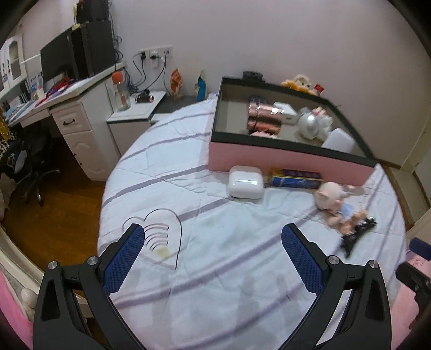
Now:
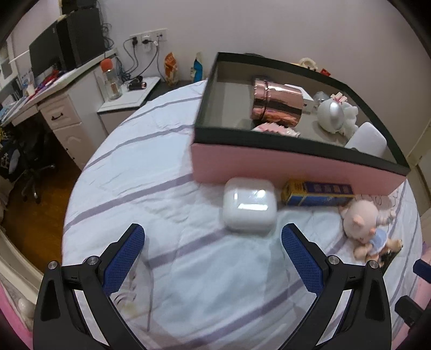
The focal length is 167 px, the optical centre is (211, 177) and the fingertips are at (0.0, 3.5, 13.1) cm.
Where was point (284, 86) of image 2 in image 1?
[272, 105]
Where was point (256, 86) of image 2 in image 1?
[250, 106]
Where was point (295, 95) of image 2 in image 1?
[279, 113]
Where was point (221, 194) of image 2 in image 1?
[227, 176]
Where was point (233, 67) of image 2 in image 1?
[234, 89]
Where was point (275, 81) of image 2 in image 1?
[266, 101]
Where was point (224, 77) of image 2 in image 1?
[227, 97]
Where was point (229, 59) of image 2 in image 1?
[231, 83]
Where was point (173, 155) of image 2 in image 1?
[193, 153]
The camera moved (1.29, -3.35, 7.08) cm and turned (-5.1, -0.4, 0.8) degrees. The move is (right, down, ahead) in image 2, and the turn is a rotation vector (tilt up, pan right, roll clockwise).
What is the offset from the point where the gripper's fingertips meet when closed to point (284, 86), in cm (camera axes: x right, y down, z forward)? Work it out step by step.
Match in image 1: (272, 105)
Lens distortion: too large to triangulate
Depth by eye ≈ 14.3 cm
Right of the camera ≈ 7.7 cm
Down from the camera ≈ -9.5 cm
Offset = (right, down, depth) - fingertips = (7.7, -9.5, 14.3) - (0.0, 3.5, 13.1) = (7.7, -13.0, 1.2) cm
Is that point where the fingertips would close? no
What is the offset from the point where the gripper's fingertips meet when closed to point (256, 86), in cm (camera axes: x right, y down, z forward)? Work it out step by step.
Match in image 1: (250, 106)
Lens distortion: too large to triangulate
Depth by eye ≈ 14.1 cm
Right of the camera ≈ 4.4 cm
Down from the camera ≈ -8.9 cm
Offset = (right, down, depth) - fingertips = (4.4, -8.9, 14.1) - (0.0, 3.5, 13.1) = (4.4, -12.4, 1.0) cm
Is that point where the fingertips would close? no
